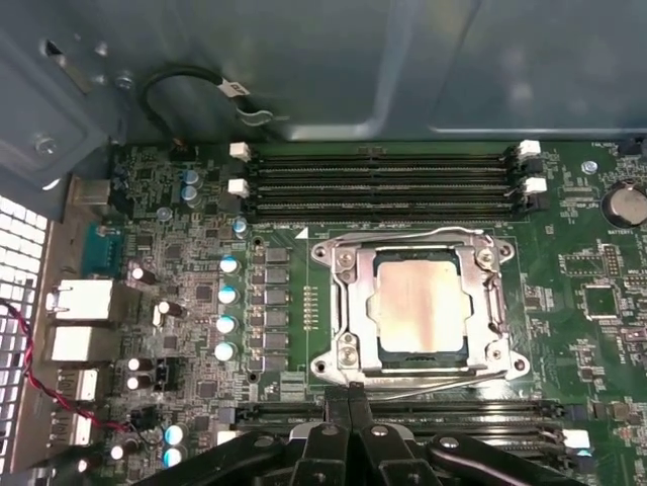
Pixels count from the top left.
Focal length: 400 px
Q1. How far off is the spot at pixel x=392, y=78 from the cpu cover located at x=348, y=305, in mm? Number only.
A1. 105

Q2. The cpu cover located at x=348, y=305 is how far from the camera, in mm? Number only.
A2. 193

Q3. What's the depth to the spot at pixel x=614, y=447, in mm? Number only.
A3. 180

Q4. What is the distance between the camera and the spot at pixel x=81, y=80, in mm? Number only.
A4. 146

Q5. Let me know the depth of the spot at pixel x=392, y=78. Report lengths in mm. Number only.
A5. 176

